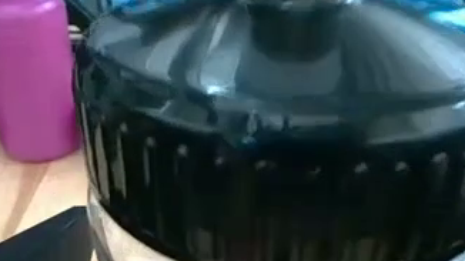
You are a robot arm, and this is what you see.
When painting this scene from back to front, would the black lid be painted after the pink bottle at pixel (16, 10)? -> Yes
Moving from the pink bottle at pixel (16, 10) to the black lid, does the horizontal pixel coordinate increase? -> Yes
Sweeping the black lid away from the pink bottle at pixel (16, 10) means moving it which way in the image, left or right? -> Right
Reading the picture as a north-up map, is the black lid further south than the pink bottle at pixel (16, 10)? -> Yes
